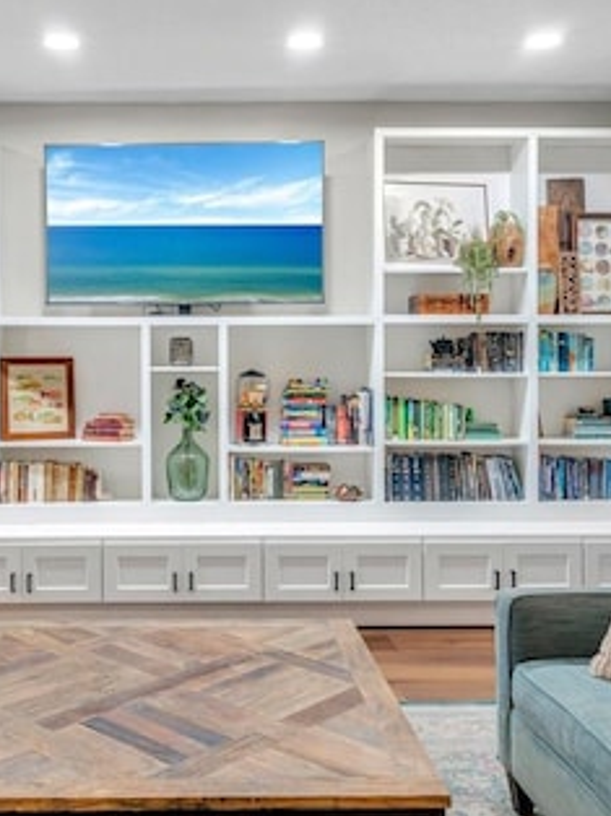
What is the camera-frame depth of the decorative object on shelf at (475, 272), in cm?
411.3
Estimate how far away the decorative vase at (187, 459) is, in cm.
425.8
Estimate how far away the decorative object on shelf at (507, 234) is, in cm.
418.8
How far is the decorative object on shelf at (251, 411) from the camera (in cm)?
428.7
